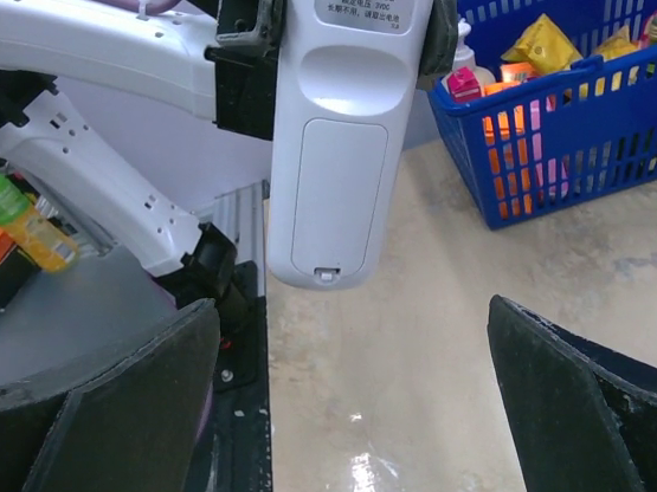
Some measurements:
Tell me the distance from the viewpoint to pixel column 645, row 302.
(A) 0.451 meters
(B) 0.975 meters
A
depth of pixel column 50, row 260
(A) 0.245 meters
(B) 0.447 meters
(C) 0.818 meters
C
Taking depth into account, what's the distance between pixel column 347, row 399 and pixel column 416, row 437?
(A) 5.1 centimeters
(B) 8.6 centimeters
B
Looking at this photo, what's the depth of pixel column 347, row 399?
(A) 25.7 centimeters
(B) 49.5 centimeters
B
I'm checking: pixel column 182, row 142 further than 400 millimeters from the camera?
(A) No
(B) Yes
B
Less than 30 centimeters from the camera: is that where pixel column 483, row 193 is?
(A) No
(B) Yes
A
